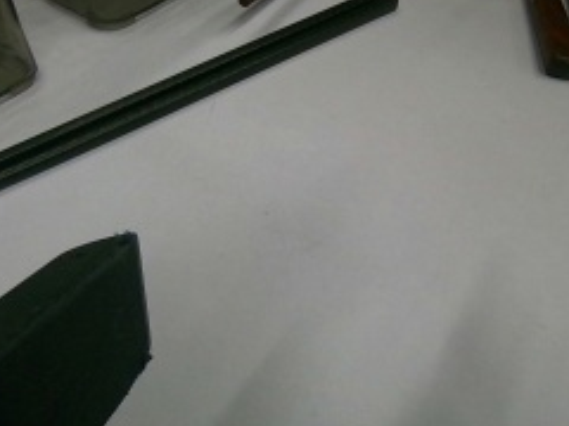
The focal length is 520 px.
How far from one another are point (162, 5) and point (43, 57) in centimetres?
5.4

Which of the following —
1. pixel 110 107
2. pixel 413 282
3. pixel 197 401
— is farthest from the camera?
pixel 110 107

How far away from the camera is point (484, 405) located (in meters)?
0.128

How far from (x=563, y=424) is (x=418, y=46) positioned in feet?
0.539

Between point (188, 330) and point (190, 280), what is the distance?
1.5 cm

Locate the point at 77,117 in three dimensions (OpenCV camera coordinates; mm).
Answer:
(-69, -32, 183)

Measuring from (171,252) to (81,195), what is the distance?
3.5 cm

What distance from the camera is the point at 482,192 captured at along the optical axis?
0.569 ft

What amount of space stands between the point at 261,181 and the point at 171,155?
0.031m

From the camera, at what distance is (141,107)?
7.30 inches

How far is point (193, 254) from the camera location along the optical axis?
0.153 meters

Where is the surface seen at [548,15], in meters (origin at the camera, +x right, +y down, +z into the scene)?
(0.126, -0.095, 0.232)

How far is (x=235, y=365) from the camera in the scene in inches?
5.23

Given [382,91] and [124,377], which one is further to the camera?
[382,91]

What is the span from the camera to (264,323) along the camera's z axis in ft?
0.460

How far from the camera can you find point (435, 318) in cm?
14.3

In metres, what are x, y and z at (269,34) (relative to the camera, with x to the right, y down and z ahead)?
(-0.006, -0.073, 0.213)

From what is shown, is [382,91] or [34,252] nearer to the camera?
[34,252]

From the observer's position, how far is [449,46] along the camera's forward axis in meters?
0.226

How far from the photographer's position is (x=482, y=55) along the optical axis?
22.4cm

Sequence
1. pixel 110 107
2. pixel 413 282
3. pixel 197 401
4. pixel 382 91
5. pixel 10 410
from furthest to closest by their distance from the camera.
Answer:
pixel 382 91
pixel 110 107
pixel 413 282
pixel 197 401
pixel 10 410

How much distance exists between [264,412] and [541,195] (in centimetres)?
12.1

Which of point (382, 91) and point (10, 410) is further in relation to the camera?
point (382, 91)
